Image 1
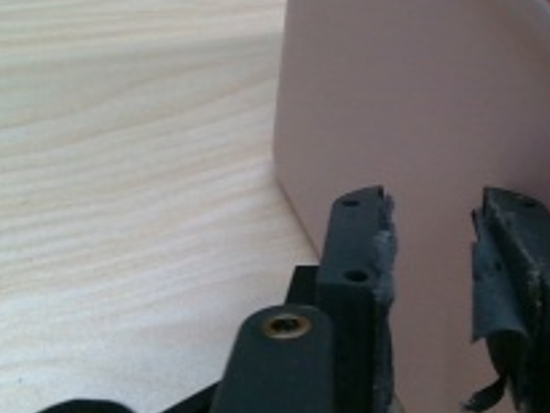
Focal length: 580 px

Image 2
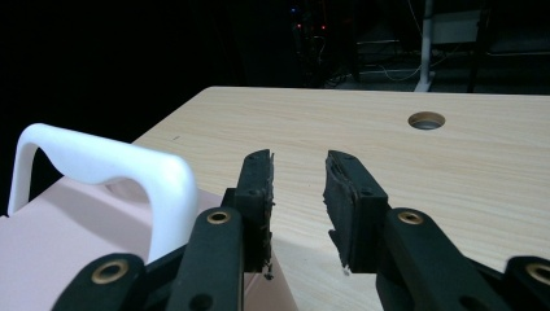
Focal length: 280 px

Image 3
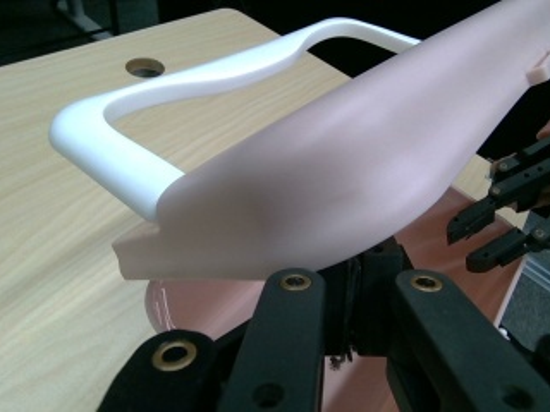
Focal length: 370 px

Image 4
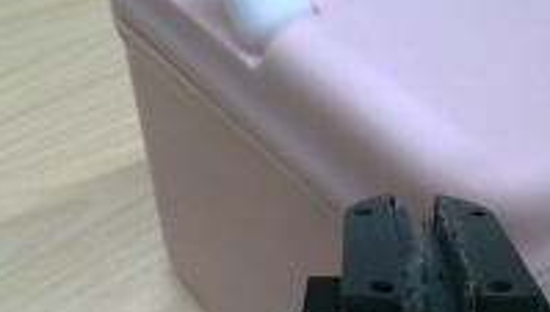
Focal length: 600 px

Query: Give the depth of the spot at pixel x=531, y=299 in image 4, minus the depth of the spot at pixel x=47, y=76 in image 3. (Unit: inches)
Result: -15.6 in.
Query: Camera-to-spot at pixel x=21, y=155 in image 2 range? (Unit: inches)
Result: 8.4 in.
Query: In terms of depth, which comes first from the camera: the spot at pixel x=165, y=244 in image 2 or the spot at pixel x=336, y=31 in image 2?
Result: The spot at pixel x=165, y=244 in image 2.
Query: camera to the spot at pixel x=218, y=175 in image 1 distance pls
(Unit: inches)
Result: 8.7 in.
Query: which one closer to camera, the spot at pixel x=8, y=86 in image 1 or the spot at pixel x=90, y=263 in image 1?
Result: The spot at pixel x=90, y=263 in image 1.
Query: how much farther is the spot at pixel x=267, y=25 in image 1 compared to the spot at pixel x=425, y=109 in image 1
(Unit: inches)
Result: 6.8 in.
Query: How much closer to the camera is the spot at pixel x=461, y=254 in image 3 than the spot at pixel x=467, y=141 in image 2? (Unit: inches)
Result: 2.7 in.
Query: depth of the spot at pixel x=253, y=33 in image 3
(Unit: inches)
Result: 25.0 in.
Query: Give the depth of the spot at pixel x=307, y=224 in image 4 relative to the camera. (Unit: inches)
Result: 5.9 in.
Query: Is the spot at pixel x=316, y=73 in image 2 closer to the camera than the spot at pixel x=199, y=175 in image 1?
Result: No.
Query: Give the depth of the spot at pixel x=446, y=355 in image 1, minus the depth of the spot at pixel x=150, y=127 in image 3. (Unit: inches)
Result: -12.2 in.
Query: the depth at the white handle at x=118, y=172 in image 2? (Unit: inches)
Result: 5.1 in.
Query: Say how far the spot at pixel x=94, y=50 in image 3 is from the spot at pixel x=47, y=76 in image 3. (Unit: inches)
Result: 3.1 in.
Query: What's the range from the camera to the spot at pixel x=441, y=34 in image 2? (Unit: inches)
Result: 54.8 in.
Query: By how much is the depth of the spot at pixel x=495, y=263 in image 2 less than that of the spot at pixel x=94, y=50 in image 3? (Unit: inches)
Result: 10.8 in.
